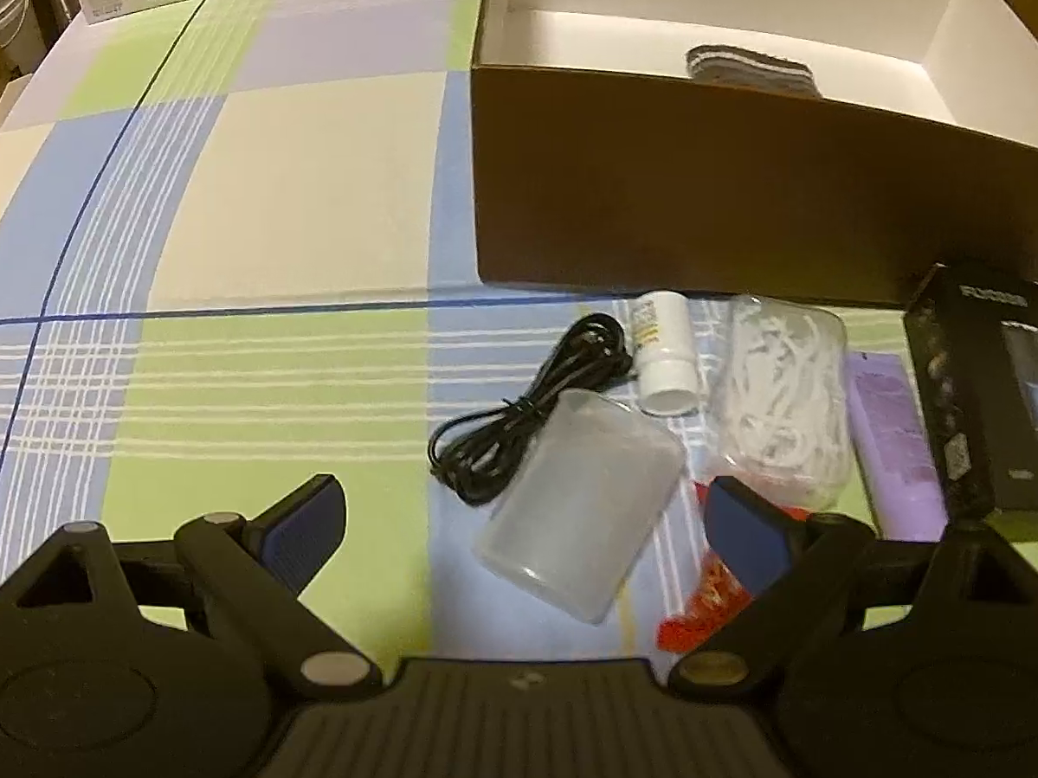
If a horizontal line sweeps up the photo from its bottom edge, which would it touch first, the small white bottle located at (665, 350) or the red packet located at (708, 601)?
=> the red packet
Which side of the photo is the red packet located at (708, 601) on, left or right?
=> right
Would the black shaver box located at (1007, 394) be in the half of this photo touching the neighbouring image if the neighbour went on the left?
=> no
